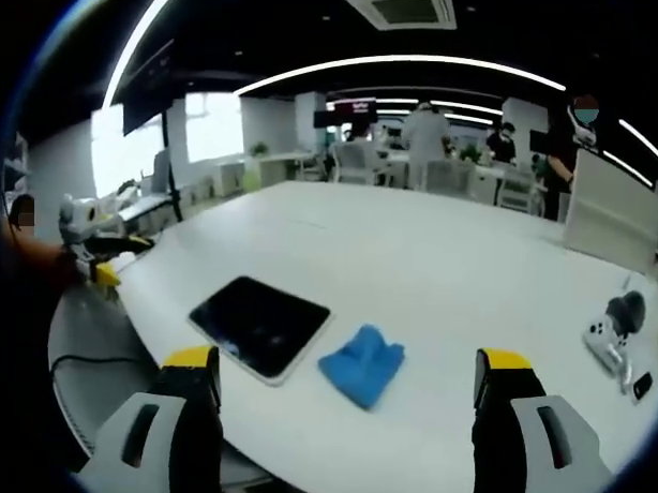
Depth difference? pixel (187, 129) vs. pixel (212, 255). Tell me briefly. 334.6 cm, approximately.
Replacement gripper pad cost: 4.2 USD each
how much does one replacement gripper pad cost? One replacement gripper pad costs 4.2 USD.
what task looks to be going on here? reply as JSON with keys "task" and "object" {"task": "probably picking up or wiping with a cloth", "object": "blue cloth"}
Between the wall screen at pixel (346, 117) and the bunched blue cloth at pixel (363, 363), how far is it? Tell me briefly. Just about 318.2 cm.
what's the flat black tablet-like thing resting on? It's resting on the white tabletop.
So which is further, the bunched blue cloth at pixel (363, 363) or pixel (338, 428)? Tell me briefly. The farther one is the bunched blue cloth at pixel (363, 363).
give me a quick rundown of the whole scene A two-jaw gripper with yellow tips is over a big white table, with a crumpled blue cloth and a flat black tablet-like slab in front of it. A white and grey object sits near the right edge. Behind the table is an open office with people, desks, screens and long strip lights on a dark ceiling.
